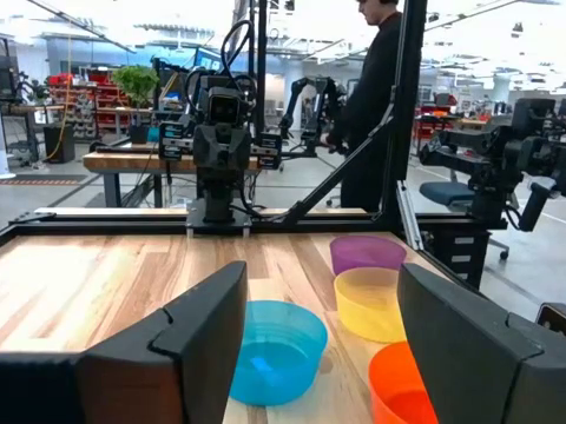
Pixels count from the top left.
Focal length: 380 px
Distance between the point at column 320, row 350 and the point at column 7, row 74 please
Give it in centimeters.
570.1 centimeters
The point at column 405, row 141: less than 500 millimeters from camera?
No
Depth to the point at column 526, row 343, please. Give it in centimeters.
Roughly 6.1 centimeters.
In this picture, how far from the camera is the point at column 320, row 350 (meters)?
Its depth is about 0.349 meters.
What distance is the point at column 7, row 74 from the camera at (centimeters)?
Estimated at 463.4 centimeters.
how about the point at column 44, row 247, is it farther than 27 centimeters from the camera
Yes
